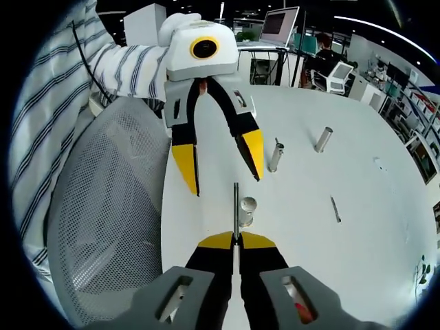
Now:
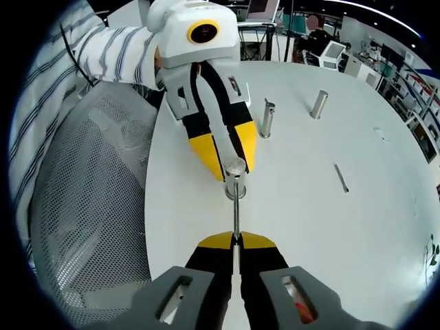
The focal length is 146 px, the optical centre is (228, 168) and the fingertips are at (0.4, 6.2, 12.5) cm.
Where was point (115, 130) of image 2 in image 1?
[131, 145]
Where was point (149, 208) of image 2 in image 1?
[166, 227]
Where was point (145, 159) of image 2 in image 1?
[159, 176]
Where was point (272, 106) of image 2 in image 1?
[282, 147]
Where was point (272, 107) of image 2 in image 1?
[281, 148]
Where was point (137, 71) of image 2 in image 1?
[152, 87]
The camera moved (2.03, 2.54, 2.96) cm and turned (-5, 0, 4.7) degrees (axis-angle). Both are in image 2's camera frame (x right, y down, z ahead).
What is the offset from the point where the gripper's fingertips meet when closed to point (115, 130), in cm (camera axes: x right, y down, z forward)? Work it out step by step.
Same point in image 1: (131, 145)
Lens distortion: too large to triangulate
Estimated depth ≈ 20.7 cm
Right of the camera ≈ -21.4 cm
Down from the camera ≈ -7.2 cm
From the fingertips = (right, down, depth) − fingertips = (-21.4, -7.2, 20.7) − (0.4, 6.2, 12.5) = (-21.8, -13.4, 8.2) cm
Between the fingers? no
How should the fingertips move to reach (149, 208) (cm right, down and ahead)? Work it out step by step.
Same point in image 1: (166, 227)
Lens distortion: too large to triangulate
Estimated depth ≈ 17.8 cm
Right of the camera ≈ -11.2 cm
Down from the camera ≈ 5.7 cm
From the fingertips = (right, down, depth) − fingertips = (-11.2, 5.7, 17.8) − (0.4, 6.2, 12.5) = (-11.6, -0.5, 5.3) cm
Between the fingers? no
